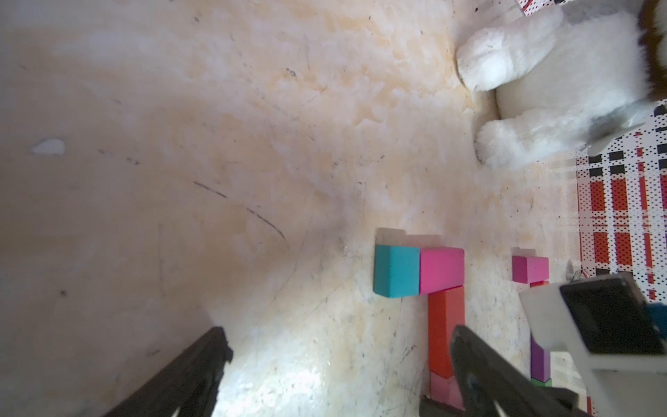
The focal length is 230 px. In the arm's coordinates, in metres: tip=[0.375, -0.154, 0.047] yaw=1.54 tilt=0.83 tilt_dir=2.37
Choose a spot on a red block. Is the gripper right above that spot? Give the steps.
Red block: pixel (445, 325)
Going straight down, the gripper lands at: (297, 315)
Offset right in the image: about 0.117 m
Offset up in the image: about -0.025 m
Image right, in the arm's axes = (cos(yaw), sin(yaw)) = (cos(1.54), sin(1.54)) = (0.031, 1.000)
Image up, in the arm's axes = (-sin(yaw), cos(yaw)) = (-1.000, 0.031)
Move = offset right * image right + offset up * image up = 0.117 * (0.031, 1.000) + (-0.025) * (-1.000, 0.031) = (0.029, 0.116) m
New position = tip + move = (0.375, -0.154) + (0.029, 0.116) = (0.404, -0.038) m
Length of the move = sqrt(0.029^2 + 0.116^2) = 0.120 m
Lined up (within 0.02 m)? 0.120 >= 0.02, so no
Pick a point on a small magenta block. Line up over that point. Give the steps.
Small magenta block: pixel (530, 269)
Going straight down, the gripper lands at: (297, 315)
Offset right in the image: about 0.305 m
Offset up in the image: about -0.002 m
Image right, in the arm's axes = (cos(yaw), sin(yaw)) = (cos(1.54), sin(1.54)) = (0.031, 1.000)
Image up, in the arm's axes = (-sin(yaw), cos(yaw)) = (-1.000, 0.031)
Move = offset right * image right + offset up * image up = 0.305 * (0.031, 1.000) + (-0.002) * (-1.000, 0.031) = (0.011, 0.305) m
New position = tip + move = (0.375, -0.154) + (0.011, 0.305) = (0.386, 0.151) m
Length of the move = sqrt(0.011^2 + 0.305^2) = 0.305 m
Lined up before moving (within 0.02 m)? 0.305 >= 0.02, so no
